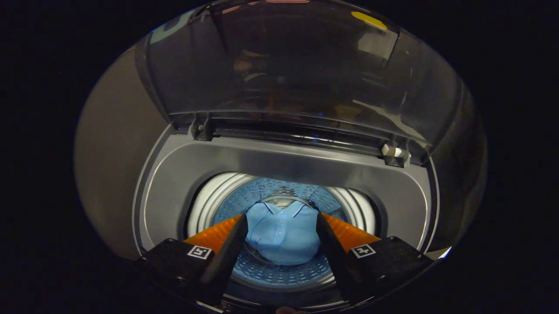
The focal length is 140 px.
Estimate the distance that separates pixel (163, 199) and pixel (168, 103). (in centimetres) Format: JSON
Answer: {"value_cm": 16.0}
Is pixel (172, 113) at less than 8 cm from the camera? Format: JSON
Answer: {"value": false}
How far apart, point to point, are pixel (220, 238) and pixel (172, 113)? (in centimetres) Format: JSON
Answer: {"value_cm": 21.2}
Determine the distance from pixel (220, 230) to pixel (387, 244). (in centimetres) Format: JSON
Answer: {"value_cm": 13.4}
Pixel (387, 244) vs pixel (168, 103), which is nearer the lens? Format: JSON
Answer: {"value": "pixel (387, 244)"}
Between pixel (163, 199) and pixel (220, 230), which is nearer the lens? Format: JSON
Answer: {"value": "pixel (220, 230)"}
